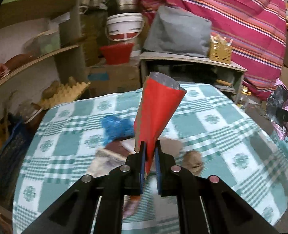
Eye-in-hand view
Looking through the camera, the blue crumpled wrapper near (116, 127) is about 200 mm away.
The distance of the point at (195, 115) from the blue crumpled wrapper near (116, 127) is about 232 mm.
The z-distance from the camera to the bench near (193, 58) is 692 mm.
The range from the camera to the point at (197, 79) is 834 mm.
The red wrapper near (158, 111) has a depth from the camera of 95 mm.
